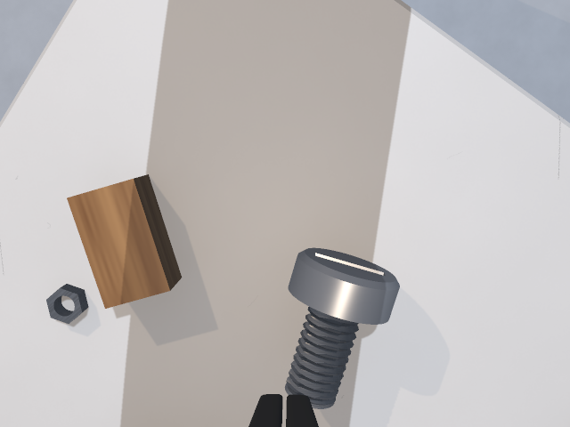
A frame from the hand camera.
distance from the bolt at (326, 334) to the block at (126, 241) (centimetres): 7.9
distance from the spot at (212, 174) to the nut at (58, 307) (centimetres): 8.1
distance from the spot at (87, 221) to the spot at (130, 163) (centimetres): 2.9
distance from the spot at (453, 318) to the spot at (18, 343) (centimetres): 17.6
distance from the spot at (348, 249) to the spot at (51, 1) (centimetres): 97.5
